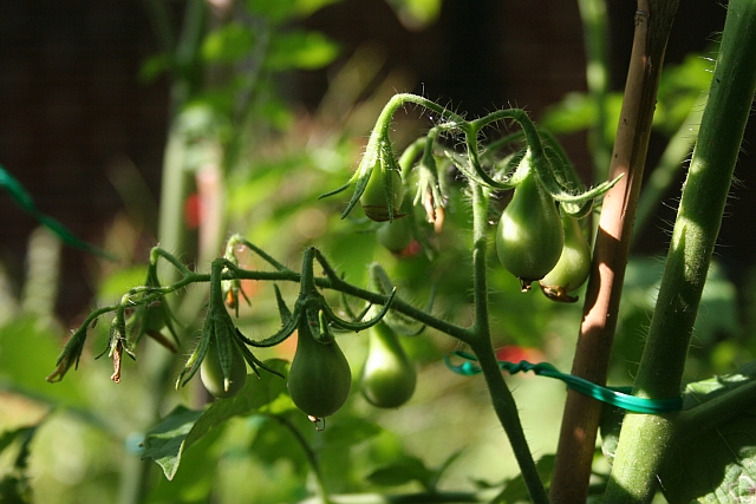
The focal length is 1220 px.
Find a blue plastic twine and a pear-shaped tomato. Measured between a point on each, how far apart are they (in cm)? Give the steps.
Blue plastic twine: at (574, 383), depth ≈ 29.8 cm
Pear-shaped tomato: at (529, 233), depth ≈ 27.8 cm
Difference across the image ≈ 3.9 cm
Depth difference = 29.8 - 27.8 = 2.0 cm
Total distance = sqrt(difference across the image^2 + depth difference^2) = sqrt(3.9^2 + 2.0^2) = 4.4 cm
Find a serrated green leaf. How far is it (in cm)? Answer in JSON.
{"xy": [210, 418], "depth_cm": 30.6}
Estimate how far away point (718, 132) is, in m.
0.275
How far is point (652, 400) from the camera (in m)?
0.286
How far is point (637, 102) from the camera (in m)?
0.291
